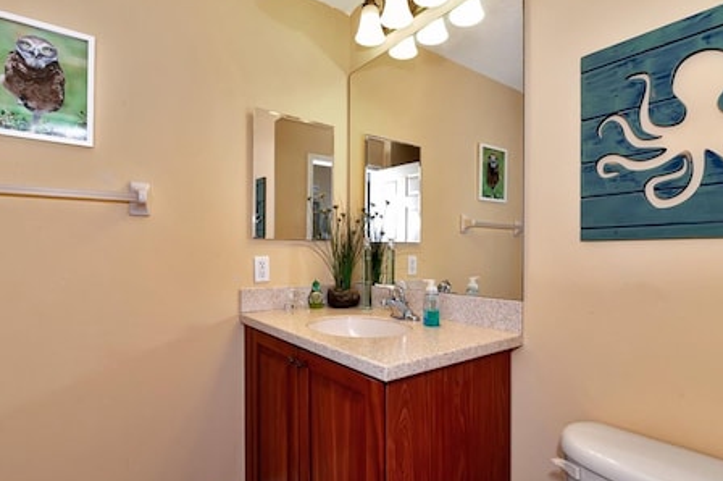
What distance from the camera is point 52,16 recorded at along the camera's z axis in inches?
52.1

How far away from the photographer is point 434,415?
1036mm

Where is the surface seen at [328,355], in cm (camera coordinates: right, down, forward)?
(-10, 33, 111)

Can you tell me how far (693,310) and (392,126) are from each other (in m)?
1.35

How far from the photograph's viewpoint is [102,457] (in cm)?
138

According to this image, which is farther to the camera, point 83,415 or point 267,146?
point 267,146

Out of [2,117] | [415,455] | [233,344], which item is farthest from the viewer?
[233,344]

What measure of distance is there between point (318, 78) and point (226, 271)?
105cm

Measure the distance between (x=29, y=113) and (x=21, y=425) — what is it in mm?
1021

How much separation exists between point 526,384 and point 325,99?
1.55 meters

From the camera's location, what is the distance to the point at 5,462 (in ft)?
4.03

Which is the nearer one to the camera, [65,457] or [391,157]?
[65,457]

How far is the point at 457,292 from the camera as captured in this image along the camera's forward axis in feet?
4.90

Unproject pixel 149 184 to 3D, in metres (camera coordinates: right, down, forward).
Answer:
(-0.81, -0.21, 1.47)

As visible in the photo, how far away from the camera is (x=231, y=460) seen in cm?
165

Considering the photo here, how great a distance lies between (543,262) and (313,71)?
141cm

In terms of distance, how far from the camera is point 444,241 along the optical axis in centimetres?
159

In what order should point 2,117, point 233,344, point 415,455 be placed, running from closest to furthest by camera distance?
point 415,455 < point 2,117 < point 233,344

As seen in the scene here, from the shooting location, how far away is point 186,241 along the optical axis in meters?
1.56

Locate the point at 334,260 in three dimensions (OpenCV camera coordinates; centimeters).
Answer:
(-13, 10, 193)

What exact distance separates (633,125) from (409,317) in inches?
38.3

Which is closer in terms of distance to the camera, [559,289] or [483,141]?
[559,289]

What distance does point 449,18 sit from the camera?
1.52 m
